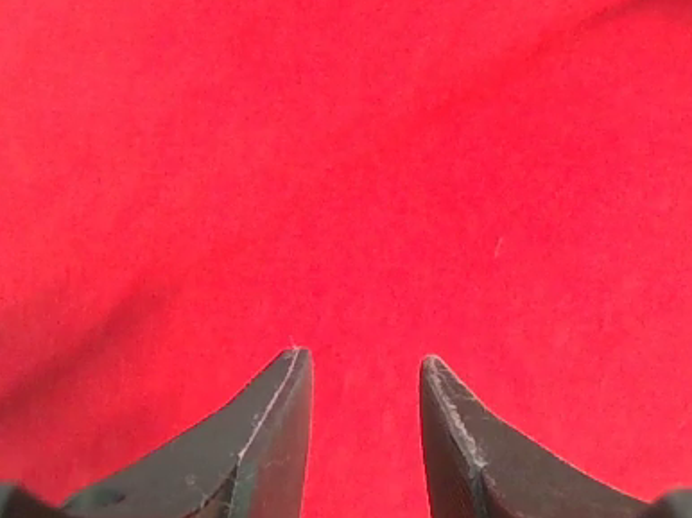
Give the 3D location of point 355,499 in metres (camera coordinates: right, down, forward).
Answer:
(0.003, 0.081, 0.233)

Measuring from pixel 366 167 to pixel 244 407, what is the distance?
0.437 ft

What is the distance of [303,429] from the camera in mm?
131

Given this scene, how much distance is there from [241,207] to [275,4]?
6.3cm

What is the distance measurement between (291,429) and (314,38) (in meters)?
0.147

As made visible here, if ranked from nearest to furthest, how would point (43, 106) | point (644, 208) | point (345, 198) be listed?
point (43, 106)
point (345, 198)
point (644, 208)

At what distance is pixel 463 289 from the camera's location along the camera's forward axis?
242mm

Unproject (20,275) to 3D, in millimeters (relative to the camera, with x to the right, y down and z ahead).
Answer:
(-92, 5, 201)

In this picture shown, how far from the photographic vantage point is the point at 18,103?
200 millimetres

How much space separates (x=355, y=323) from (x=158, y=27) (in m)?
0.108

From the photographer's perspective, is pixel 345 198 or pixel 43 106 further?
pixel 345 198

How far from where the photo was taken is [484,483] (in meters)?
0.079

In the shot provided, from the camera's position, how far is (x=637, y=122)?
0.259m

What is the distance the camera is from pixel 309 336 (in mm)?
227

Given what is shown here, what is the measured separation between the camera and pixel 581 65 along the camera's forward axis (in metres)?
0.251

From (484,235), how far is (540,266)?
25mm

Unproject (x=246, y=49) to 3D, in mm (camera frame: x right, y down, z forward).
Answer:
(-30, -64, 217)

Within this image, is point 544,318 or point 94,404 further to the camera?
point 544,318

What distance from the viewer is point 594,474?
0.853ft

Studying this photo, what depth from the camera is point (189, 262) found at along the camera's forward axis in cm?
21.5

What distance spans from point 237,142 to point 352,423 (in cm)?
9.8

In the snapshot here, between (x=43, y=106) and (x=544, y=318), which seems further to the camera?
(x=544, y=318)

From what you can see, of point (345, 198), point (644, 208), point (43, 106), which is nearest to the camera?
point (43, 106)
